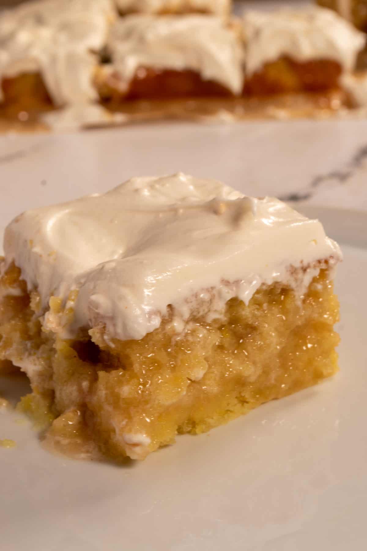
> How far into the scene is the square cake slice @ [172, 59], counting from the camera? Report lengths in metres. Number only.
0.489
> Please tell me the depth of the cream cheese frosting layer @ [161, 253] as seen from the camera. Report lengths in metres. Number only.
0.245
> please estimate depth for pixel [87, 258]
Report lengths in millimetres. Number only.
250
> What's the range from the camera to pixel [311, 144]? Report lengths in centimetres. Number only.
43.8
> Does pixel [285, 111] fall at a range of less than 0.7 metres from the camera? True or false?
true
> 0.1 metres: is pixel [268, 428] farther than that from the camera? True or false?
true
